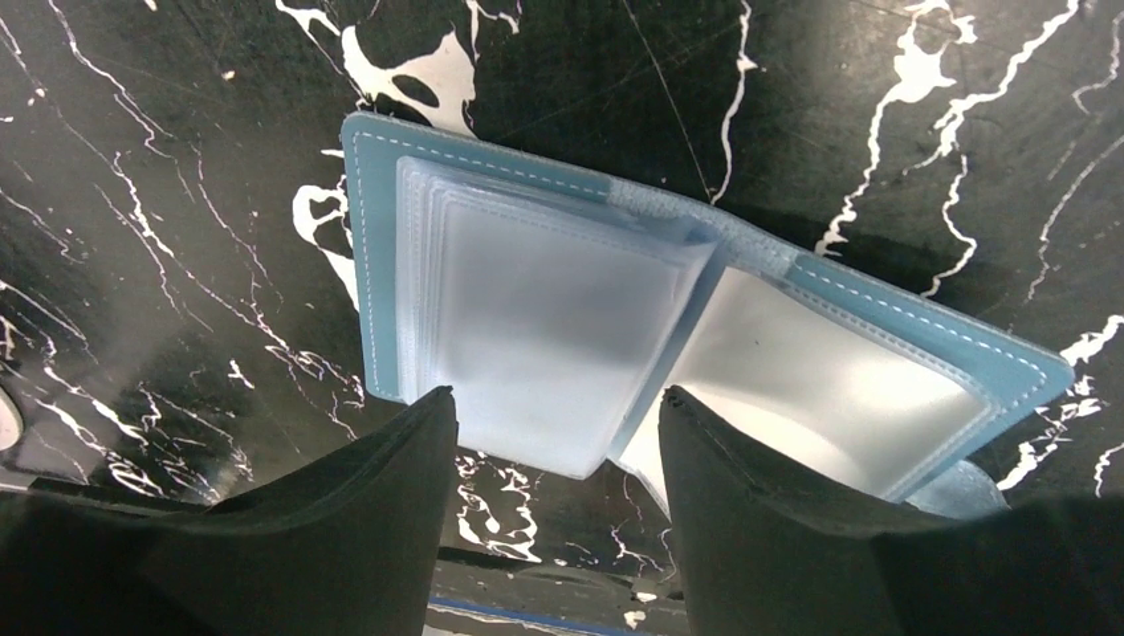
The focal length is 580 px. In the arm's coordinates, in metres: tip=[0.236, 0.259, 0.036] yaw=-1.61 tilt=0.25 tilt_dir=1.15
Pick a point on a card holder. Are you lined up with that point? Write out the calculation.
Card holder: pixel (567, 290)
Spot straight below the gripper: (560, 380)
Offset right in the picture ~ 0.001 m
Offset up in the picture ~ 0.031 m
Picture right, in the arm's axes = (cos(yaw), sin(yaw)) = (cos(-1.61), sin(-1.61)) = (-0.039, -0.999)
Picture up, in the arm's axes = (-sin(yaw), cos(yaw)) = (0.999, -0.039)
Move = offset right * picture right + offset up * picture up = 0.001 * (-0.039, -0.999) + 0.031 * (0.999, -0.039) = (0.031, -0.002) m
New position = tip + move = (0.236, 0.259) + (0.031, -0.002) = (0.267, 0.257) m
Distance to move = sqrt(0.031**2 + (-0.002)**2) = 0.031 m
Lined up (within 0.02 m)? 0.031 >= 0.02, so no
